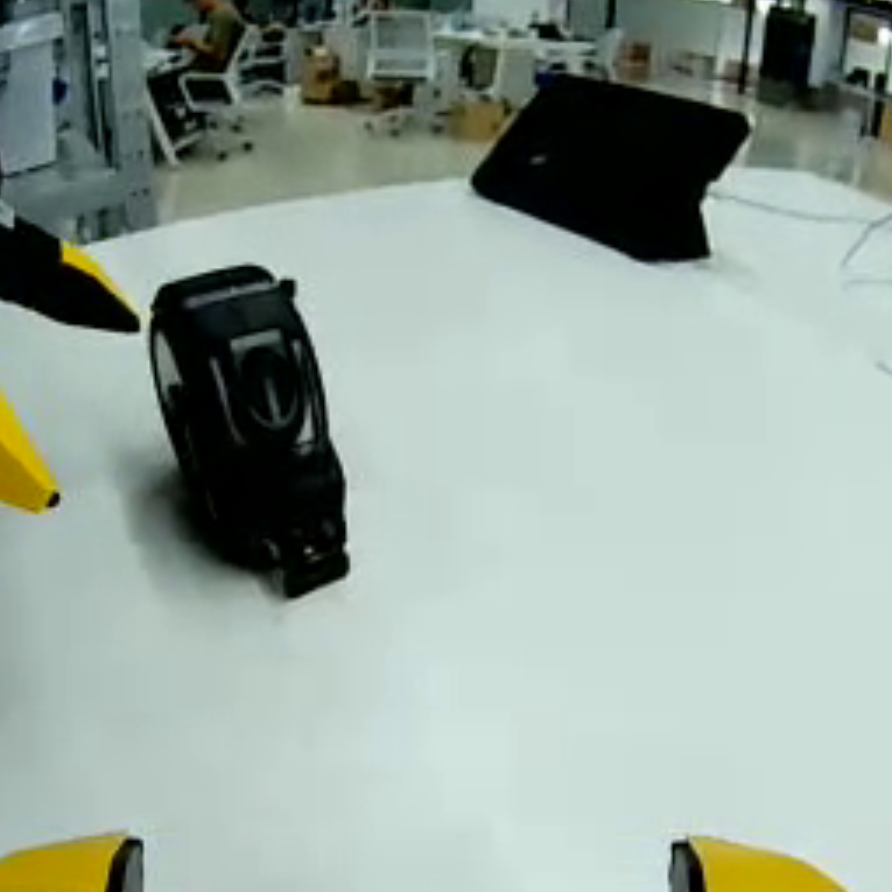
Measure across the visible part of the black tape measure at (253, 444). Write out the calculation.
True span ≈ 10.9 cm
Opposite edges: (210, 273), (291, 595)
Apparent span = √((291 - 210)² + (595 - 273)²) = 332 px
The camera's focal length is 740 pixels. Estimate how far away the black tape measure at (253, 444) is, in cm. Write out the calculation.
Depth = focal length × true span / apparent span = 740 × 10.9 / 332 = 24.3 cm
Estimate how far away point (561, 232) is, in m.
0.554
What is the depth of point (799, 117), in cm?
416.5
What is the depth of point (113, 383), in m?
0.355
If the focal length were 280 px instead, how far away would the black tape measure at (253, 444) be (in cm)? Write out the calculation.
Depth = focal length × true span / apparent span = 280 × 10.9 / 332 = 9.2 cm
